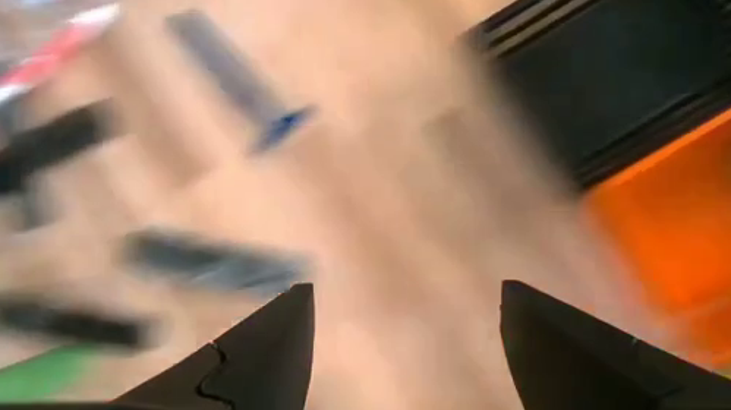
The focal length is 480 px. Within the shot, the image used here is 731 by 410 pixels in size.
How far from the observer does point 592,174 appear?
0.30 metres

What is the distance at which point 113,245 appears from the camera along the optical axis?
1.098 ft

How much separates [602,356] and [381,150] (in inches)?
10.30

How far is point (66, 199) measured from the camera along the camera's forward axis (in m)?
0.34

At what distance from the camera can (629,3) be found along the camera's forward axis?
0.31 metres

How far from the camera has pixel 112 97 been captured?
13.29 inches

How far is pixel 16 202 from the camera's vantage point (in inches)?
13.29

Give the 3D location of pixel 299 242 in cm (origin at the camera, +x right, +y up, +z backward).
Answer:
(-4.5, -2.6, -32.5)

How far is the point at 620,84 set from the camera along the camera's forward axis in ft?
1.01

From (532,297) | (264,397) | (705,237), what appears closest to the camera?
(264,397)

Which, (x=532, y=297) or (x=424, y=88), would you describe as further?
(x=424, y=88)

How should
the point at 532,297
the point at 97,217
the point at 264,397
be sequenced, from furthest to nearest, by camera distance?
the point at 97,217, the point at 532,297, the point at 264,397

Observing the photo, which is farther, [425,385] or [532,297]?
[425,385]

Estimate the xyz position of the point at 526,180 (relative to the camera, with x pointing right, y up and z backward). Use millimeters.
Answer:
(107, 16, -314)

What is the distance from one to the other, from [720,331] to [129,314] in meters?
0.38

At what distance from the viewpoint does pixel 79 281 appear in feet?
1.10

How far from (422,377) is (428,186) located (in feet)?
0.42

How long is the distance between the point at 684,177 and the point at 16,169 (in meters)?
0.46

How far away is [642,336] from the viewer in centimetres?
30.6

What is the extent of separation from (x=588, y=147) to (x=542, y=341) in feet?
0.85

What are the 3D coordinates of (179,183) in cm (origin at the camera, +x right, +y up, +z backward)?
(-13.0, 1.5, -33.2)

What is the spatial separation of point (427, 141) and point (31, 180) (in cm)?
28.2

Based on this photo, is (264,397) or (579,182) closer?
(264,397)
